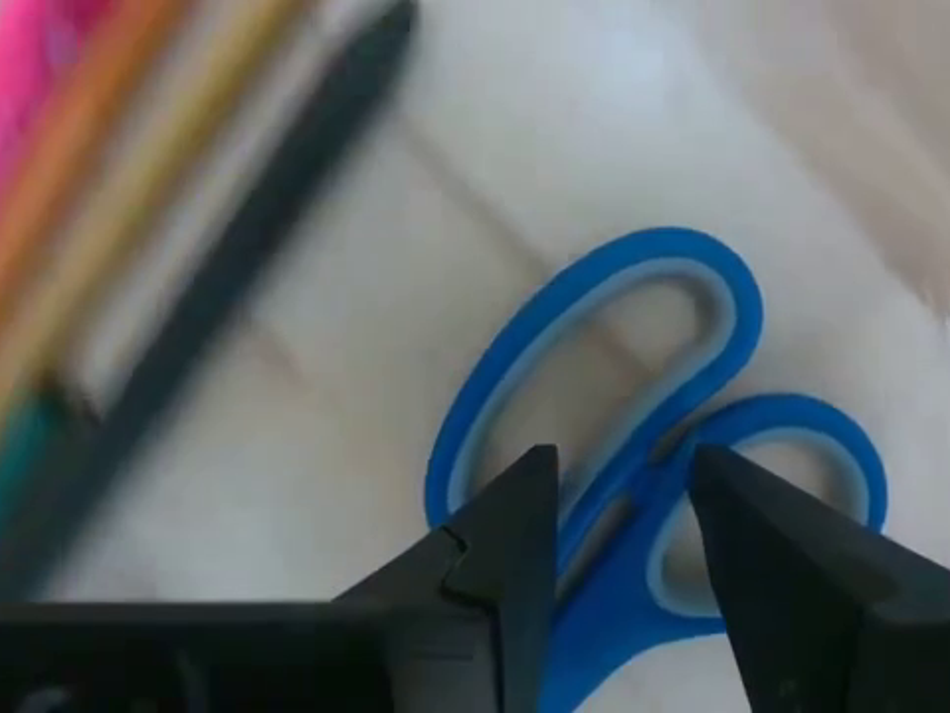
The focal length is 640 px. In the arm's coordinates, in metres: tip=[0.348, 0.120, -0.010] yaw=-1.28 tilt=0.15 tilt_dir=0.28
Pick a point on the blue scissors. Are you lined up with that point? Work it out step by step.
Blue scissors: at (622, 612)
Where the gripper would land: (629, 469)
Offset right in the picture: about -0.001 m
Offset up in the picture: about -0.027 m
Picture right, in the arm's axes = (cos(yaw), sin(yaw)) = (cos(-1.28), sin(-1.28)) = (0.287, -0.958)
Picture up, in the arm's axes = (-sin(yaw), cos(yaw)) = (0.958, 0.287)
Move = offset right * picture right + offset up * picture up = -0.001 * (0.287, -0.958) + (-0.027) * (0.958, 0.287) = (-0.026, -0.007) m
Goal = tip + move = (0.348, 0.120) + (-0.026, -0.007) = (0.322, 0.113) m
Distance to move = sqrt((-0.026)^2 + (-0.007)^2) = 0.027 m
Lined up (within 0.02 m)? 0.027 >= 0.02, so no
